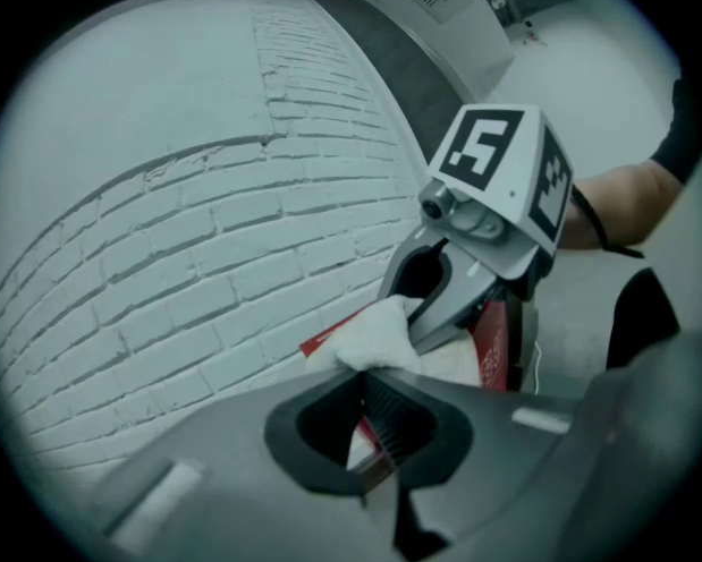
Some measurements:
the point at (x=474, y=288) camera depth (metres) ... 0.091
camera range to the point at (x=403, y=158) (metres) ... 0.470
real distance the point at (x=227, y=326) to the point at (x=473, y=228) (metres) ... 0.347
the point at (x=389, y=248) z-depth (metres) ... 0.428
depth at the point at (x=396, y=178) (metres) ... 0.451
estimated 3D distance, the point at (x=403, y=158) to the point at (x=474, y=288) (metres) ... 0.562
